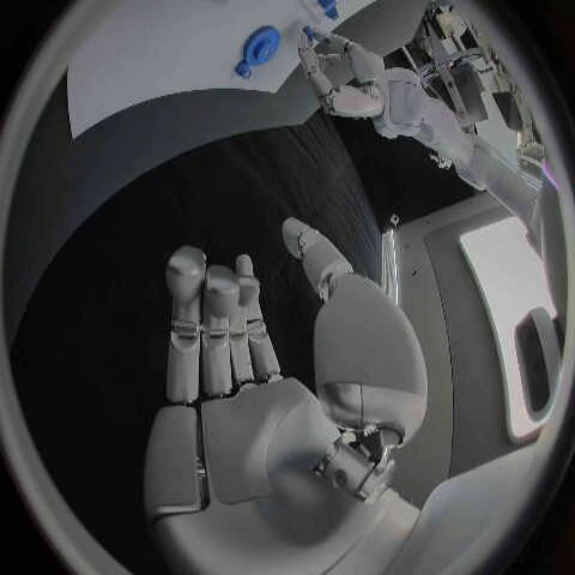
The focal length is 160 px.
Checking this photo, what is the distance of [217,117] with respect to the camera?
0.802 feet

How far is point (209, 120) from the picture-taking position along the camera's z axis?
23.2 cm

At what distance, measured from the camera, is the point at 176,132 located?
0.191m
